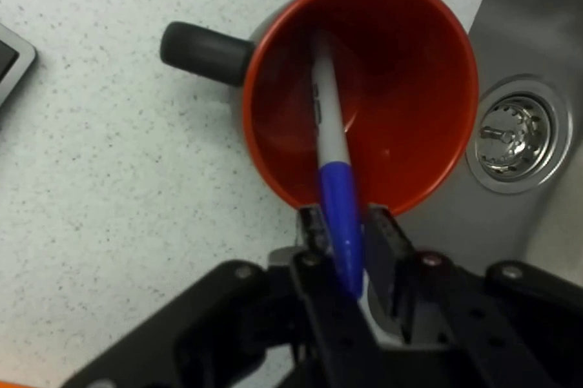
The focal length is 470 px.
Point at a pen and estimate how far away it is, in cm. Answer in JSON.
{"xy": [331, 116], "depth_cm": 19.0}
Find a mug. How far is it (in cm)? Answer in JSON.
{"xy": [409, 75], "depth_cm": 20.7}
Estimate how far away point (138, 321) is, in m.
0.263
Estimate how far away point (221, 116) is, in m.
0.245
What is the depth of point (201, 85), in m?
0.239
